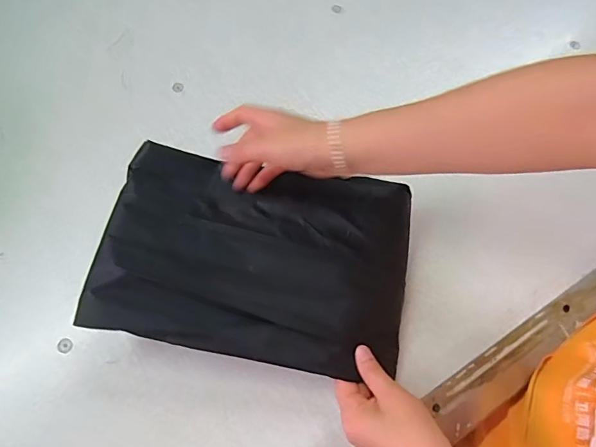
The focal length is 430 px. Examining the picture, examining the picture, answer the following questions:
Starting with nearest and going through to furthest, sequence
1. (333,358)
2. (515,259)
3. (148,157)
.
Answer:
1. (333,358)
2. (148,157)
3. (515,259)

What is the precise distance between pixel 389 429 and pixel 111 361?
27.4 centimetres

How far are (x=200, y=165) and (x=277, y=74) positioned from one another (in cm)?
18.7

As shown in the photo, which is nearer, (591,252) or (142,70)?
(591,252)

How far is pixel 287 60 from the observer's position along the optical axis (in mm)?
568

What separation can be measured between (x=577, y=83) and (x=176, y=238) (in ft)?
1.10

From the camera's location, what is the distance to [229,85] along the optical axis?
1.809ft

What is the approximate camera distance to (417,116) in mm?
324

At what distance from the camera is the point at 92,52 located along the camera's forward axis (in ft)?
1.81

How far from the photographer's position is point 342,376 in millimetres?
385

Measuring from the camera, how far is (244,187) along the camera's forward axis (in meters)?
0.44

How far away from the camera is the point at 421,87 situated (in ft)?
1.81

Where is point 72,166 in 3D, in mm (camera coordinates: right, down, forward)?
(-264, -67, 503)

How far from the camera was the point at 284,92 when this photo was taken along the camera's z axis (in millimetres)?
551

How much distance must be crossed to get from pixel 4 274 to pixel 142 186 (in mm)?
189

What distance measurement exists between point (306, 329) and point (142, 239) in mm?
171

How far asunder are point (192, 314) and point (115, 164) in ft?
0.77

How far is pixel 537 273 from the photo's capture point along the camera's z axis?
1.559 feet

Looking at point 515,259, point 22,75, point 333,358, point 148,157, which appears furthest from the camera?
point 22,75

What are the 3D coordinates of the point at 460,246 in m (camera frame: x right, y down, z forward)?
(0.181, 0.026, 0.479)

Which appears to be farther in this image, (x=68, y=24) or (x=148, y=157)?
(x=68, y=24)

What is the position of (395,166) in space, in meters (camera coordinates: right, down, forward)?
(0.079, -0.047, 0.351)

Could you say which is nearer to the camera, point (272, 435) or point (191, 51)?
point (272, 435)
